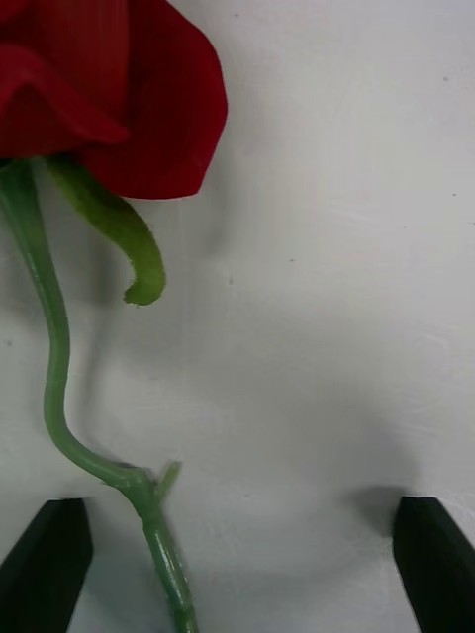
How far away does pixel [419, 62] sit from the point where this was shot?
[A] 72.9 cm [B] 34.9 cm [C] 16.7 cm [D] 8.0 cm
D
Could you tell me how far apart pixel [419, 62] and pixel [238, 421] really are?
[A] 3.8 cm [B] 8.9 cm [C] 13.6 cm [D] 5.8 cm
B
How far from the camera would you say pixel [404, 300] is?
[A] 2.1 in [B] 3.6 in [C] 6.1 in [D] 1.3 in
B
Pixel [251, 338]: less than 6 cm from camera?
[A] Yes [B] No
B
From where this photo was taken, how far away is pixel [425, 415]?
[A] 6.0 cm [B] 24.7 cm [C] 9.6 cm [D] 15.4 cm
C
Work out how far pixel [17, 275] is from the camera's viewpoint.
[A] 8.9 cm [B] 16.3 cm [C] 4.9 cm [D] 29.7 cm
A
